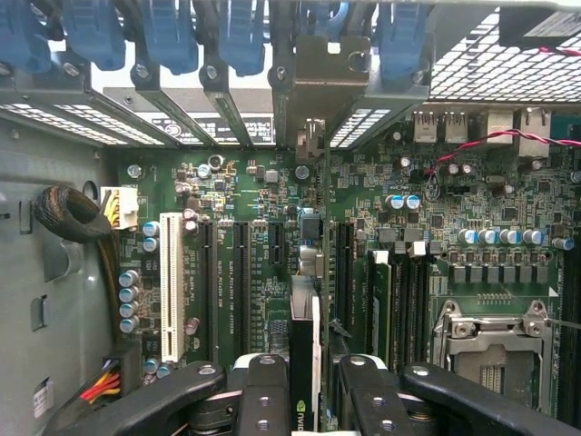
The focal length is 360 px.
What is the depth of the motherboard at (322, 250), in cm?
22.2
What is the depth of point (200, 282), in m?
0.216
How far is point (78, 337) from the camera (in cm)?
18.5
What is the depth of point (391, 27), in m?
0.092
